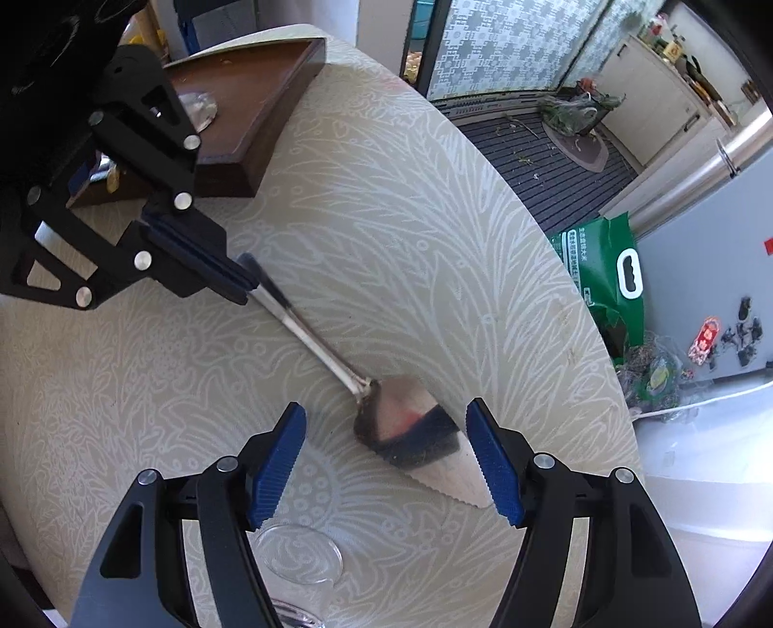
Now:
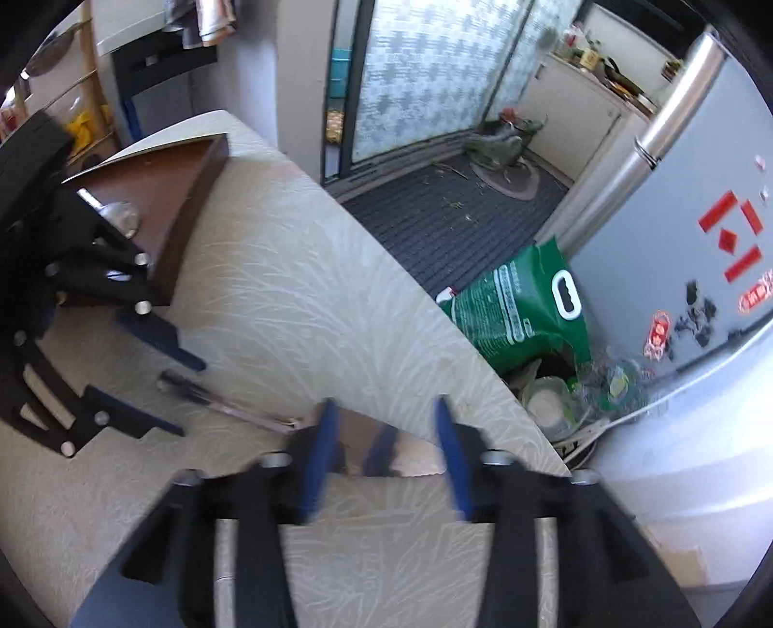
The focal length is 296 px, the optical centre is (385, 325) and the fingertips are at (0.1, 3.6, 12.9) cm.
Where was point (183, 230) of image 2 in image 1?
[278, 120]
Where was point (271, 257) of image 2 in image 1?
[382, 161]
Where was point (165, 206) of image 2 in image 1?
[250, 100]
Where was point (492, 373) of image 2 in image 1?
[593, 326]
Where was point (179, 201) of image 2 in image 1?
[275, 91]
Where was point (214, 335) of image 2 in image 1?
[309, 232]
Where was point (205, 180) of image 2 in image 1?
[302, 78]
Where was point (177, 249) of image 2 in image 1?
[270, 138]
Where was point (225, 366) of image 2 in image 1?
[322, 269]
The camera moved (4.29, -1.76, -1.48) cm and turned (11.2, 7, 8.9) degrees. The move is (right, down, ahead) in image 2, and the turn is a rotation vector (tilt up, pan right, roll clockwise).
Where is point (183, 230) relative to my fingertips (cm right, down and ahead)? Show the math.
Same point in image 1: (278, 120)
Lens distortion: too large to triangulate
Depth by eye ≈ 17.1 cm
Right of the camera ≈ -14.7 cm
Down from the camera ≈ -7.0 cm
From the fingertips = (right, down, depth) - fingertips = (-14.7, -7.0, 17.1) - (0.1, 3.6, 12.9) = (-14.8, -10.6, 4.2) cm
Between the fingers? no
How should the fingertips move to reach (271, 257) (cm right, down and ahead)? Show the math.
Same point in image 1: (382, 161)
Lens distortion: too large to triangulate
Depth by eye ≈ 18.9 cm
Right of the camera ≈ -7.8 cm
Down from the camera ≈ -4.7 cm
From the fingertips = (right, down, depth) - fingertips = (-7.8, -4.7, 18.9) - (0.1, 3.6, 12.9) = (-7.9, -8.3, 6.0) cm
Between the fingers? no
